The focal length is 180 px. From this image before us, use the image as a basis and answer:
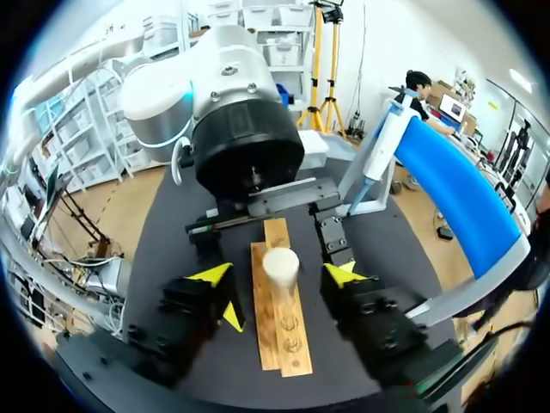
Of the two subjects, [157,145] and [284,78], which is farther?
[284,78]

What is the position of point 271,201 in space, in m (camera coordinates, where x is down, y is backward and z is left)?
(0.001, -0.139, 0.006)

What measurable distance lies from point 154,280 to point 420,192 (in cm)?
223.5

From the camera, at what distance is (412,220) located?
1303 millimetres

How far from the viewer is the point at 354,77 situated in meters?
1.85

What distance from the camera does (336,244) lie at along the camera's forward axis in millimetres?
144

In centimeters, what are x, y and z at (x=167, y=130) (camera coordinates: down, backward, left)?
(-9.8, -20.4, 15.5)

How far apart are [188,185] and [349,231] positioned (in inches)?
18.00

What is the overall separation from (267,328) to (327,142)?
588 mm

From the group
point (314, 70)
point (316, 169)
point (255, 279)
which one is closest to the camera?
point (255, 279)

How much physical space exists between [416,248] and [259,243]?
0.36 metres

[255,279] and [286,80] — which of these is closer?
[255,279]

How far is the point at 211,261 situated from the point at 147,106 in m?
0.30

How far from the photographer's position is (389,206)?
0.42 metres

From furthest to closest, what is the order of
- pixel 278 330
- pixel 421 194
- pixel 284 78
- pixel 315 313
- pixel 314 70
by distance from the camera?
pixel 284 78 > pixel 421 194 > pixel 314 70 > pixel 315 313 > pixel 278 330

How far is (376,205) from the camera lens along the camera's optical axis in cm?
40.7

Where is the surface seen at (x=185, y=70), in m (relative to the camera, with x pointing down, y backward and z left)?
(-0.162, -0.159, 0.116)

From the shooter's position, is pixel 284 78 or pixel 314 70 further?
pixel 284 78

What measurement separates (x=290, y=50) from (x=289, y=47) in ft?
0.10

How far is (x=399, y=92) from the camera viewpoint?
1.47m

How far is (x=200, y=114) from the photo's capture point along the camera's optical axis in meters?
0.15

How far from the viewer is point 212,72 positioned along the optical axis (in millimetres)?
142

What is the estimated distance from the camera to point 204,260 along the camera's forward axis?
33.5 cm
